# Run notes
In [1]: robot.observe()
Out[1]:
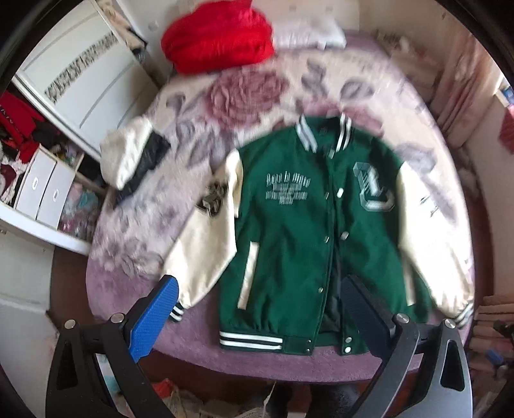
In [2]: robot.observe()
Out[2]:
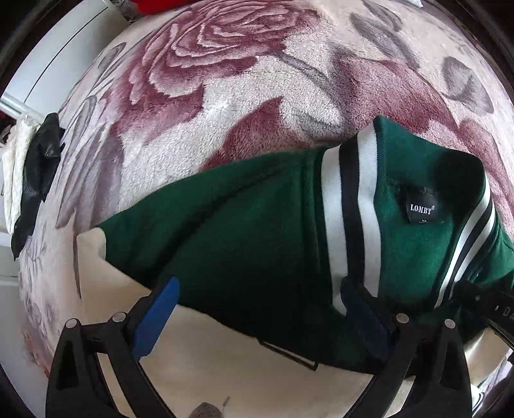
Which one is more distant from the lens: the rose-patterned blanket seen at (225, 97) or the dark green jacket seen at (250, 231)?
rose-patterned blanket
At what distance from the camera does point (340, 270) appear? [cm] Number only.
11.0
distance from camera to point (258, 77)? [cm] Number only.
17.9
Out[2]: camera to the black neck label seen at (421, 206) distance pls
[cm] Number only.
11.0
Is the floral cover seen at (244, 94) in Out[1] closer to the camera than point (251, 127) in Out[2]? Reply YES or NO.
NO
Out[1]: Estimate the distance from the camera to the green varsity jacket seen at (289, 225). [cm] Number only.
46.4
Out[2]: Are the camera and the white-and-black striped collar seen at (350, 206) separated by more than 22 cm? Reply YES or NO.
NO
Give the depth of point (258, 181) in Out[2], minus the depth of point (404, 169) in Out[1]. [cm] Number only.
-29.4
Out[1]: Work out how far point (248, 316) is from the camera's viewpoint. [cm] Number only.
39.4
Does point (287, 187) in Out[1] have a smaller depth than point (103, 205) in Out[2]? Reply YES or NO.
NO
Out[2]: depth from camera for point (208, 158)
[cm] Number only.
16.8
